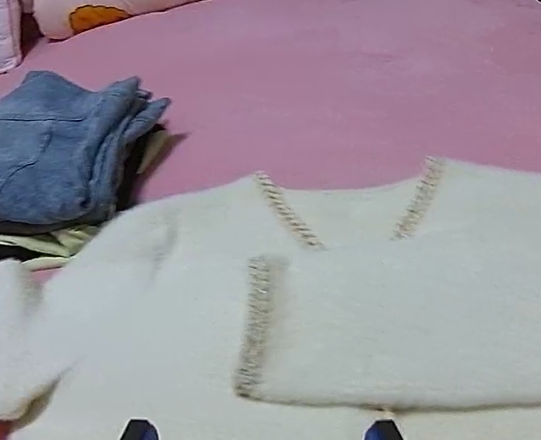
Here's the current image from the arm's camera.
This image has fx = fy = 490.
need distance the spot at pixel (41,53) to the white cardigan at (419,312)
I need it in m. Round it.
1.31 m.

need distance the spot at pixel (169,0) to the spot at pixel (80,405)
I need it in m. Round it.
1.16 m.

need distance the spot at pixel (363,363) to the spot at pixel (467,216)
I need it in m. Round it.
0.17 m.

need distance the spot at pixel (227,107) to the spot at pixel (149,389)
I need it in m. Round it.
0.45 m.

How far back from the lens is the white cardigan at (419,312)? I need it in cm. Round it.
33 cm.

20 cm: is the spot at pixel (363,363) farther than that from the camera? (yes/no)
Yes.

